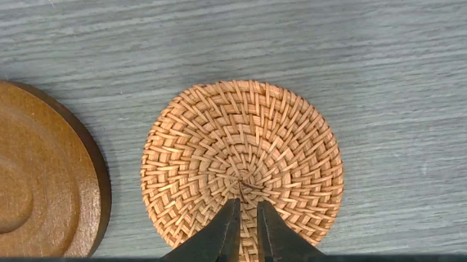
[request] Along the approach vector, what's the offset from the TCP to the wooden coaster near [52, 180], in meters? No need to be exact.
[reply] 0.01 m
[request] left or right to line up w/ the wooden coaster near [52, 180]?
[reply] left
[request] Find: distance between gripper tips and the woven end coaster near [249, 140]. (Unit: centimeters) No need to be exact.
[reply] 3 cm
